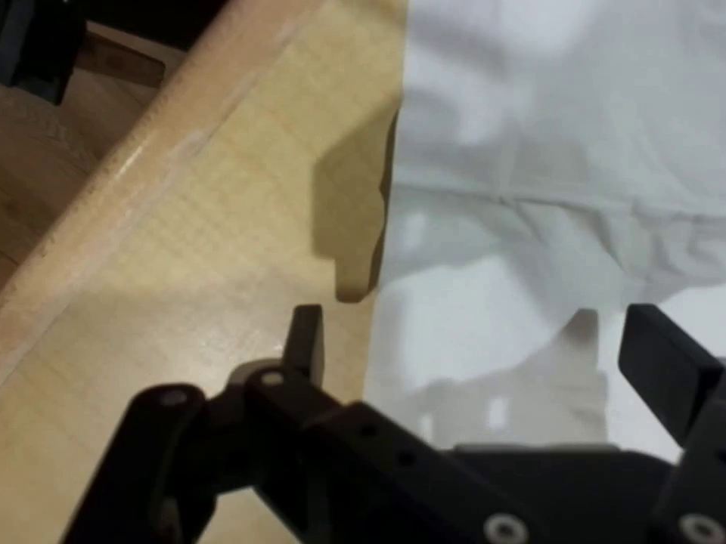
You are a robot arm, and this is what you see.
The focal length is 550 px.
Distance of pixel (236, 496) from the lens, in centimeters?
20.7cm.

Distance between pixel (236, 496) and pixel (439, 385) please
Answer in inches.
Estimated: 3.4in.

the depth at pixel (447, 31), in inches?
The depth is 6.5in.

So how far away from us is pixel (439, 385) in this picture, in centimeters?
19.6cm, roughly.

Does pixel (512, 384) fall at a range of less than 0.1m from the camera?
No

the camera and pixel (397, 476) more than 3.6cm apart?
Yes

